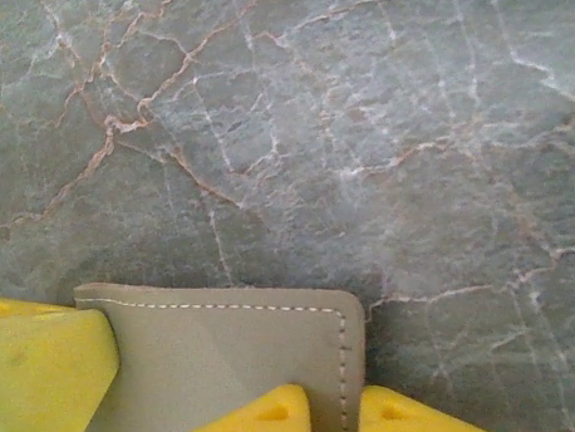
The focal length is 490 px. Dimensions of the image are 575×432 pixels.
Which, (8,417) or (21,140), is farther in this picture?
(21,140)

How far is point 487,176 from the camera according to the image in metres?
0.082

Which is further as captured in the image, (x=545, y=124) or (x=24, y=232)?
(x=24, y=232)

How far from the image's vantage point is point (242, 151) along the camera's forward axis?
108 mm

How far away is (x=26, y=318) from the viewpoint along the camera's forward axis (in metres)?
0.104

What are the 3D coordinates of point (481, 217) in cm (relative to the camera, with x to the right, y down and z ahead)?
(3.4, 0.0, 8.3)

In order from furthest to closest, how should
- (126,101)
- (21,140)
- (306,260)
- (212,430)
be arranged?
(21,140) → (126,101) → (306,260) → (212,430)

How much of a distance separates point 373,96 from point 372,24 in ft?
0.043

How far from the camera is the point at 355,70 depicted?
93 mm

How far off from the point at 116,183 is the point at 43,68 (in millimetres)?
41

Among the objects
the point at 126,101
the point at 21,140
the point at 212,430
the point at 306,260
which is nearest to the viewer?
the point at 212,430

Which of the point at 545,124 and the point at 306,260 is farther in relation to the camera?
the point at 306,260

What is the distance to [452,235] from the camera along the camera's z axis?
86 mm

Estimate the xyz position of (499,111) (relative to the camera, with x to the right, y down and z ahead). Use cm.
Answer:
(3.6, -1.8, 8.0)

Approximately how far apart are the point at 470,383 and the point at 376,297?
2.3 cm

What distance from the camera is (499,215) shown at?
81mm

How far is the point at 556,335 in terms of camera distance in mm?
78

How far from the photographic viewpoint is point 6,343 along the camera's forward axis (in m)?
0.094

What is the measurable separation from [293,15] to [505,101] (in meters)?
0.045

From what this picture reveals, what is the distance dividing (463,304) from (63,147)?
112mm

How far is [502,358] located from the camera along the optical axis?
8.3cm

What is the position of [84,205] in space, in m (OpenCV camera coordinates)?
(-0.054, -0.003, 0.137)
